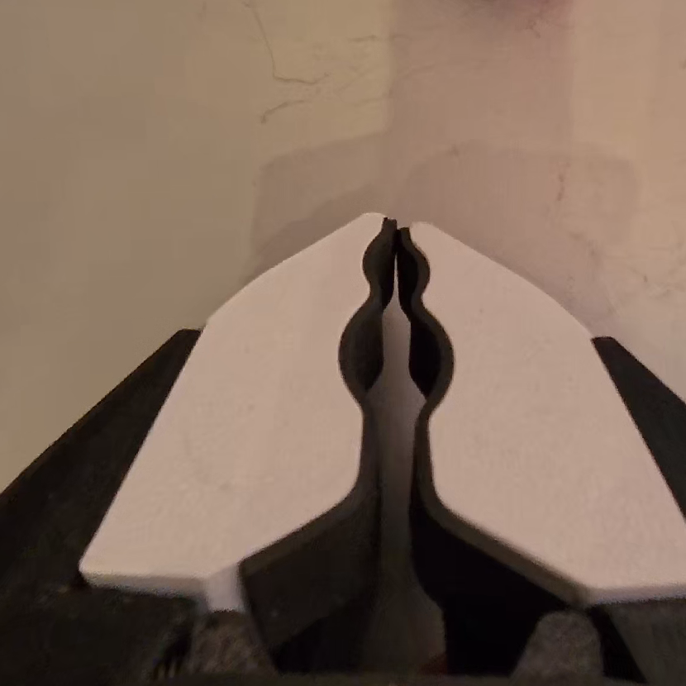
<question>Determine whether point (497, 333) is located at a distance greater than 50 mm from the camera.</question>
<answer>Yes</answer>
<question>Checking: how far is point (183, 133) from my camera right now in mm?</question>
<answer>~169 mm</answer>
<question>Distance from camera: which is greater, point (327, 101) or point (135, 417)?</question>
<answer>Point (327, 101)</answer>
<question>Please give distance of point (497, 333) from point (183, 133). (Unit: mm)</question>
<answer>~110 mm</answer>
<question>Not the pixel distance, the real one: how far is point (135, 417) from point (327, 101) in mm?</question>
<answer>~114 mm</answer>
